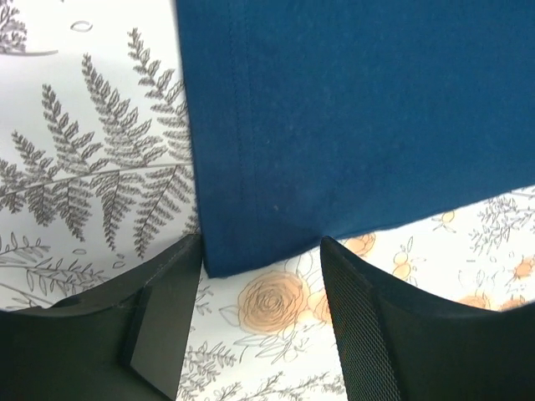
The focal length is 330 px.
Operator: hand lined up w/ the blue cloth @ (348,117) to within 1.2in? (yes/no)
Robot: no
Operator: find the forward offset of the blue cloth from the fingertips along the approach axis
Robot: 1.8in along the approach axis.
